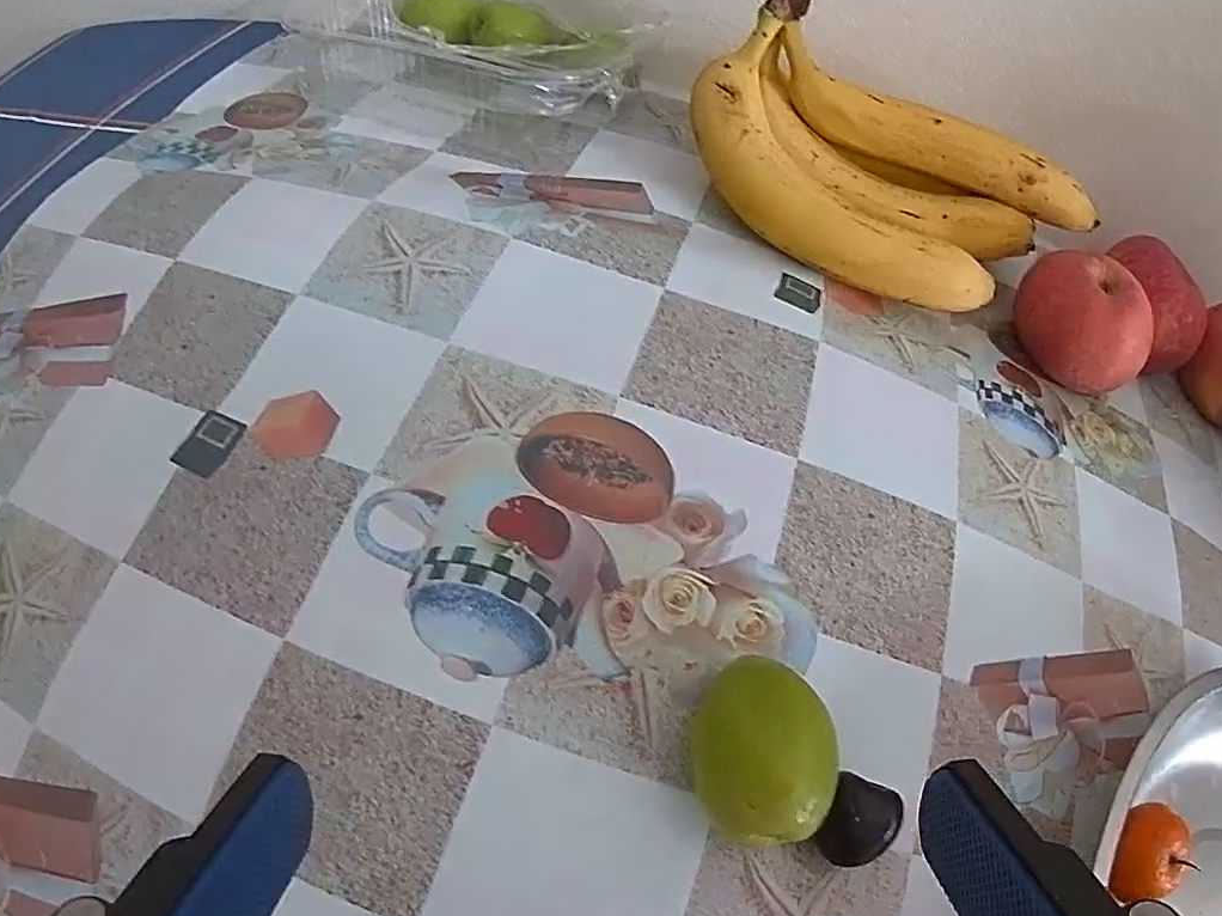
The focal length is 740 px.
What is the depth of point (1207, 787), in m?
0.221
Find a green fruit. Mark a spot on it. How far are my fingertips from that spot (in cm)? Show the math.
Where the fingertips would meet: pixel (608, 736), depth ≈ 13.1 cm
Green fruit: pixel (759, 730), depth ≈ 17.9 cm
Forward = object depth - fingertip depth = 17.9 - 13.1 = 4.8 cm
Right of the fingertips ≈ 3.8 cm
Down from the fingertips ≈ 1.2 cm
Total distance = sqrt(forward^2 + right^2 + down^2) = sqrt(4.8^2 + 3.8^2 + 1.2^2) = 6.2 cm
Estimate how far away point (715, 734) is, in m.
0.182
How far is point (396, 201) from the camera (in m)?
0.293
